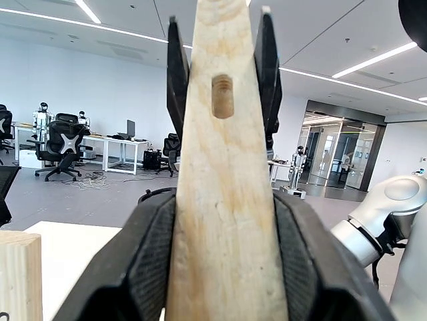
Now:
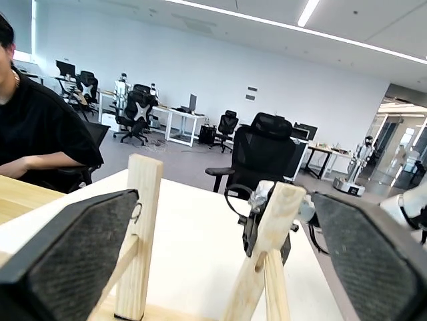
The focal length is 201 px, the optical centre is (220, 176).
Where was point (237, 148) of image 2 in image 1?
hidden
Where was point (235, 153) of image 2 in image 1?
hidden
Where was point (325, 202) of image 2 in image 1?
on the gripper
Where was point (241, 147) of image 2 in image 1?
hidden
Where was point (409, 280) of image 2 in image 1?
on the gripper
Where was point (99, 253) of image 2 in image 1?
on the gripper
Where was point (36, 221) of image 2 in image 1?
out of view
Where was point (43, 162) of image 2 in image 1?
out of view
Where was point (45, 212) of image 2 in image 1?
out of view
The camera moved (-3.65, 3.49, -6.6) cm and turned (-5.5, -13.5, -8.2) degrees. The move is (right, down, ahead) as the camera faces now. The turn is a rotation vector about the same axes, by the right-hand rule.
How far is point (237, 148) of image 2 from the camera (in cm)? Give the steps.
Match in image 1: hidden, so can't triangulate
Depth ≈ 143.8 cm
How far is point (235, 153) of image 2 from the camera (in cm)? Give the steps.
Match in image 1: hidden, so can't triangulate
Depth ≈ 144.8 cm
